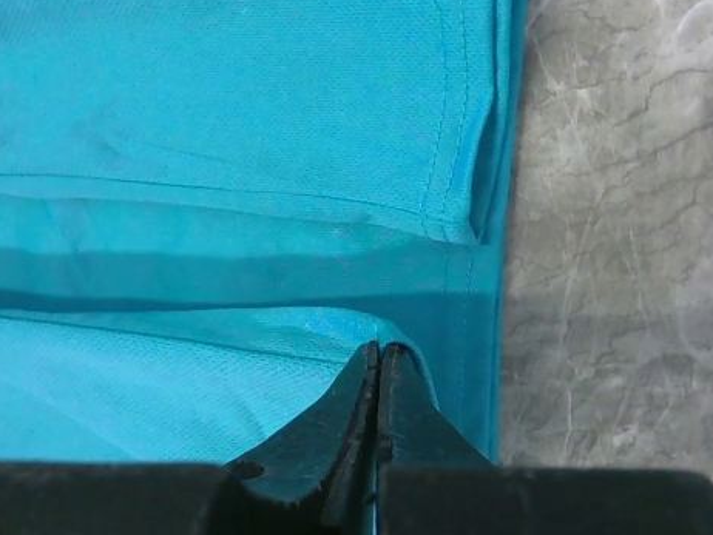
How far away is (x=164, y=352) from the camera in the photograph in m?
0.214

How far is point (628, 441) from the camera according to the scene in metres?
0.186

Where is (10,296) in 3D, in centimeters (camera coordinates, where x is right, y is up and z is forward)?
(-14.5, -1.2, 26.4)

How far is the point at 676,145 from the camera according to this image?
17.1cm

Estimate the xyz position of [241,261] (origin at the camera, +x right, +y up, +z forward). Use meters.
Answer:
(-0.041, 0.002, 0.223)

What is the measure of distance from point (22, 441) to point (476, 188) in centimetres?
21.8

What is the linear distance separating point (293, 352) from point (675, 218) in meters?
0.124

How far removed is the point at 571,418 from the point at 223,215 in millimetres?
140

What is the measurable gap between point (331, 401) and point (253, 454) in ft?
0.082

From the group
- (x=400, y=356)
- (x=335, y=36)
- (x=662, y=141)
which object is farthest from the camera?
(x=335, y=36)

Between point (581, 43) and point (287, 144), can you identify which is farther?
point (287, 144)

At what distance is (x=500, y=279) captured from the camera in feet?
0.629

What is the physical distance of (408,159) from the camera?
19.0 centimetres

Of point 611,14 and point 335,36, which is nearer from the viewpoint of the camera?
point 611,14

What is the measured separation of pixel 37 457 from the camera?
10.34 inches

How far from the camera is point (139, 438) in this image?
233mm

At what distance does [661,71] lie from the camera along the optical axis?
0.558ft

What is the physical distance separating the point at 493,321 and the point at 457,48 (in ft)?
0.276

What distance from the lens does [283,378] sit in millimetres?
193

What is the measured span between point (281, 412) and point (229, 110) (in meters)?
0.104

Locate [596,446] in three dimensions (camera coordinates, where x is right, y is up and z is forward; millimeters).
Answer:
(78, -58, 190)

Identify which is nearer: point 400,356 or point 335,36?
point 400,356

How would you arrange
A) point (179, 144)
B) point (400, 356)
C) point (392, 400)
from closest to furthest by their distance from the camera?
point (392, 400), point (400, 356), point (179, 144)
